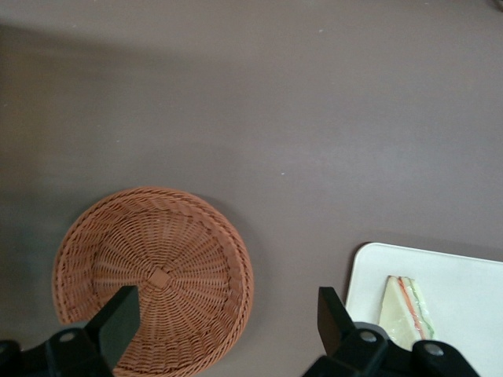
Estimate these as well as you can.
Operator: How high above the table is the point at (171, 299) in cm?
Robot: 1.6 cm.
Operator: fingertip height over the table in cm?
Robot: 33.1 cm.
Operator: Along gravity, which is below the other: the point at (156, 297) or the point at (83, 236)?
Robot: The point at (156, 297).
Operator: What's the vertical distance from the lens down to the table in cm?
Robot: 49.1 cm.
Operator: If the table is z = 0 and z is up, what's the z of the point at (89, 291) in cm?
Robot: 1.7 cm.
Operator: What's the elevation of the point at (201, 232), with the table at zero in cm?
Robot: 1.6 cm.
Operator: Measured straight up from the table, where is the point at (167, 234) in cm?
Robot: 1.7 cm.
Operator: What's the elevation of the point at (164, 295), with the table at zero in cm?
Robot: 1.8 cm.
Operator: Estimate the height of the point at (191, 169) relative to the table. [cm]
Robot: 0.0 cm.
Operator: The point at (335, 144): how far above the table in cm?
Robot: 0.0 cm.
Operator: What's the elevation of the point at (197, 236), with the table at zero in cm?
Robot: 1.6 cm.
